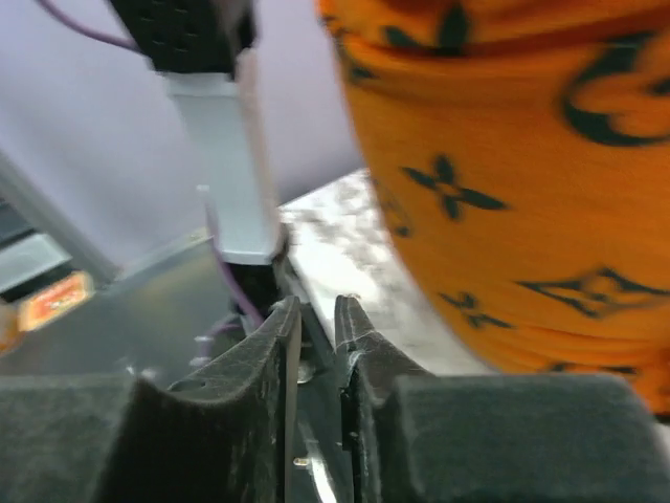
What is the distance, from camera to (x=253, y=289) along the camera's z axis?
0.437 meters

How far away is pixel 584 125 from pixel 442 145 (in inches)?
2.35

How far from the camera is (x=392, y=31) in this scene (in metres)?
0.165

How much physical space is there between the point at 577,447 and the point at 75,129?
2.284 ft

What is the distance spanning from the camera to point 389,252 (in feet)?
1.903

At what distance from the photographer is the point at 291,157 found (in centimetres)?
72.6

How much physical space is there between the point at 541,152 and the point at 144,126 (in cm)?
59.7

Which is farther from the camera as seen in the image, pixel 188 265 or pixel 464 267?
pixel 188 265

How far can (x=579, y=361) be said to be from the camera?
277mm

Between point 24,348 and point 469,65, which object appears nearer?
point 469,65

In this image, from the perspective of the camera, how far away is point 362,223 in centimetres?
63.9

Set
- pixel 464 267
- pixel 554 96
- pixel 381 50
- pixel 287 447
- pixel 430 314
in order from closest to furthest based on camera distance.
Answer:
pixel 287 447, pixel 554 96, pixel 381 50, pixel 464 267, pixel 430 314

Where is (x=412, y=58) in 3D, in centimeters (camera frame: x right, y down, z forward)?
(3.1, -7.9, 16.7)

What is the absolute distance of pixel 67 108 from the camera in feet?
1.830

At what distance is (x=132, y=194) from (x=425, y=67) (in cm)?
61.8

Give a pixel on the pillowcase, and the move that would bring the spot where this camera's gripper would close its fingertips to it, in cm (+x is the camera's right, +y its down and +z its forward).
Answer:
(504, 156), offset (7.9, -6.0, 2.9)

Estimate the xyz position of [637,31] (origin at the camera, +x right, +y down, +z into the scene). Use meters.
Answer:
(0.090, -0.066, 0.122)

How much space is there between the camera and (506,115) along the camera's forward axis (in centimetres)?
16.2
